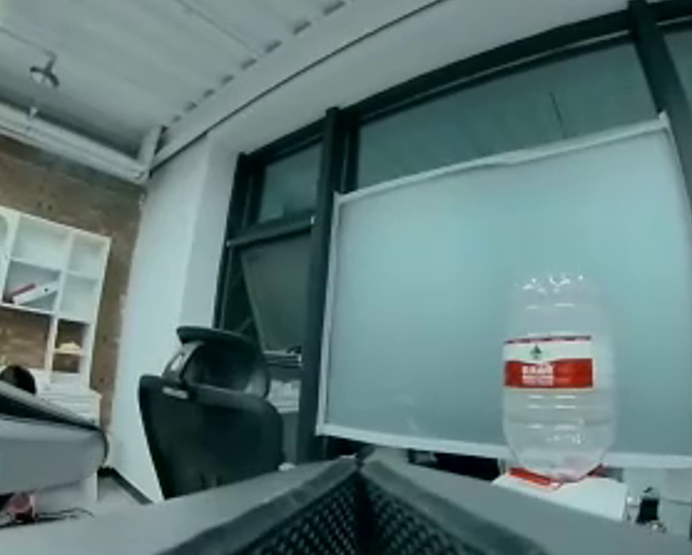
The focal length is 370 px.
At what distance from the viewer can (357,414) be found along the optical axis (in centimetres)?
170.8

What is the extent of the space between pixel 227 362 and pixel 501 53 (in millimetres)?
1811

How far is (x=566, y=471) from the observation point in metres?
0.64

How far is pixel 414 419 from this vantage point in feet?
5.00

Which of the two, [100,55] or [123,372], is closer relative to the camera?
[100,55]

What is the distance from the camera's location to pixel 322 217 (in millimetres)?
2006

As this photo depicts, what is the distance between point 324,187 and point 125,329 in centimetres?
205.9

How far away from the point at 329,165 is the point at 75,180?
2.31 m

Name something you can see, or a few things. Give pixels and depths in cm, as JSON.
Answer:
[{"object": "bottle", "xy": [561, 372], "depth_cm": 64.3}]

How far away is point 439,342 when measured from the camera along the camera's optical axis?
5.020 ft

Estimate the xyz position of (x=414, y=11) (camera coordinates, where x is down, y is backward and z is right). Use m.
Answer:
(-1.239, -1.517, 0.307)

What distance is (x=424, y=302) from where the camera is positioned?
161.0cm

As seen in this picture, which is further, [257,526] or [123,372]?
[123,372]

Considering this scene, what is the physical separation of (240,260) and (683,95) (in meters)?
2.56

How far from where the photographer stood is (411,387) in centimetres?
156.5

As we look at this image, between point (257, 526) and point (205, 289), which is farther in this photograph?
point (205, 289)

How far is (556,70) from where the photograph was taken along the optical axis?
58.69 inches

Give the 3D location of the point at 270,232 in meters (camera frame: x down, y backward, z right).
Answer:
(-0.274, -2.295, -0.468)
